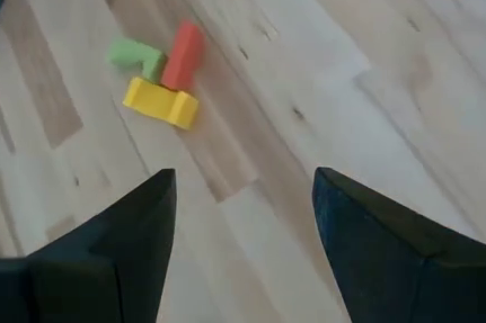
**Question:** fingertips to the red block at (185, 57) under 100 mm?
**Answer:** no

